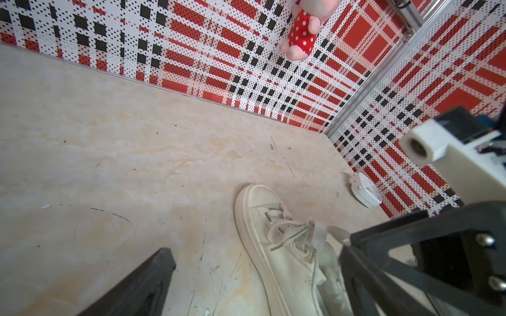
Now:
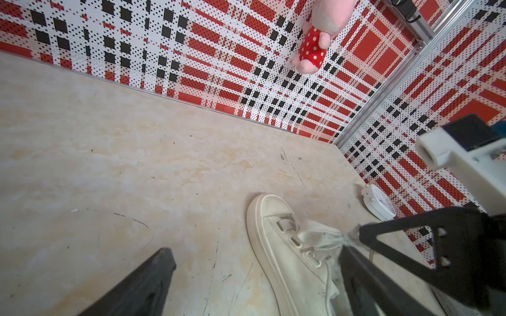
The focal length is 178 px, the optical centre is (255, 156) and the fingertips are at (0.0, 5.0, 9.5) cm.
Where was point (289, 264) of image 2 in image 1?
[276, 254]
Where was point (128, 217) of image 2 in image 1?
[107, 212]
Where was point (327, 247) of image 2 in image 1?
[314, 236]
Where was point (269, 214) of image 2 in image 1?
[257, 205]
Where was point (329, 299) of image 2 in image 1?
[315, 286]
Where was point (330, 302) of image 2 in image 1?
[317, 289]
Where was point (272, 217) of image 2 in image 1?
[261, 207]
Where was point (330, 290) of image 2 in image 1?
[316, 278]
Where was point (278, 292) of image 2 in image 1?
[266, 280]
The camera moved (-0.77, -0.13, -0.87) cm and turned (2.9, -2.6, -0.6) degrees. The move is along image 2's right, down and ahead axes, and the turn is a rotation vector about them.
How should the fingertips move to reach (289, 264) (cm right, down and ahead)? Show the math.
In image 1: (276, 254)
Lens distortion: small
Corrected for the turn = (276, 254) rotated by (-2.9, 2.6, 0.6) degrees = (284, 267)
Shift in x = 284 − 289 = -5 px, too small to triangulate
Depth ≈ 23.9 cm
Right of the camera ≈ 4.5 cm
Down from the camera ≈ 13.7 cm
Offset = (right, down, depth) − fingertips = (4.5, 13.7, 23.9) − (0.0, 5.0, 9.5) = (4.5, 8.7, 14.4) cm
Between the fingers? no
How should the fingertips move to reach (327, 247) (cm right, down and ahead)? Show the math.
In image 1: (314, 236)
Lens distortion: small
Corrected for the turn = (314, 236) rotated by (-2.9, 2.6, 0.6) degrees = (324, 249)
Shift in x = 324 − 327 = -3 px, too small to triangulate
Depth ≈ 22.6 cm
Right of the camera ≈ 9.1 cm
Down from the camera ≈ 10.8 cm
Offset = (right, down, depth) − fingertips = (9.1, 10.8, 22.6) − (0.0, 5.0, 9.5) = (9.1, 5.8, 13.1) cm
Between the fingers? no
